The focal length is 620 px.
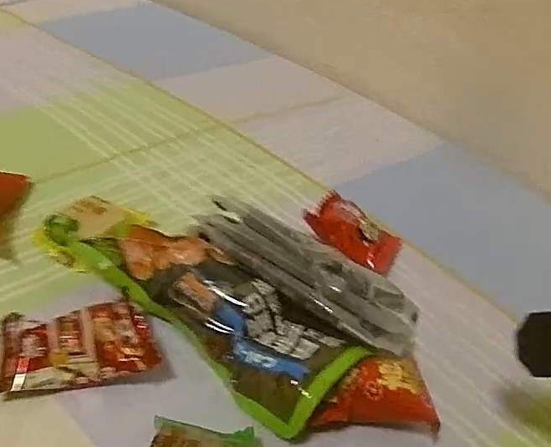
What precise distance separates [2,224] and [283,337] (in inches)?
5.34

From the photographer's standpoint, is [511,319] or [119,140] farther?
[119,140]

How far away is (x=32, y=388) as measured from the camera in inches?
7.19

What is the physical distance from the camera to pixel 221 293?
208 mm

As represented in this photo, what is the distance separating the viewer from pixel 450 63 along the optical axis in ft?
1.25

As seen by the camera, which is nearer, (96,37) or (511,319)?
(511,319)

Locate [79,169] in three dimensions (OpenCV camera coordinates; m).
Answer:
(-0.096, -0.029, 0.299)

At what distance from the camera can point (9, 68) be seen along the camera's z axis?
38.9 cm

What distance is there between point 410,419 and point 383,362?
21 millimetres

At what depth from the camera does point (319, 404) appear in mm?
193

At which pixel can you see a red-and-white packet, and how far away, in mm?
[75,345], 190 mm

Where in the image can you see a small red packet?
[349, 241]

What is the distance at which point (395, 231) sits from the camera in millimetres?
299

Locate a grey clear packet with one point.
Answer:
[319,278]

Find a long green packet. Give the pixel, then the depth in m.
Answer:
(211,307), 0.207 m

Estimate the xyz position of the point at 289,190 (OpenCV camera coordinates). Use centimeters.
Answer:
(0.7, -1.7, 31.4)

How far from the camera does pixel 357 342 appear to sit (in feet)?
0.67

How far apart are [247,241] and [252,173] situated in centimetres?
10.3

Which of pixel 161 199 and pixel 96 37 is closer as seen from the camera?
pixel 161 199

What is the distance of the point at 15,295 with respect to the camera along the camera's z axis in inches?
8.71

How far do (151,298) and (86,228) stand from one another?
1.84 inches
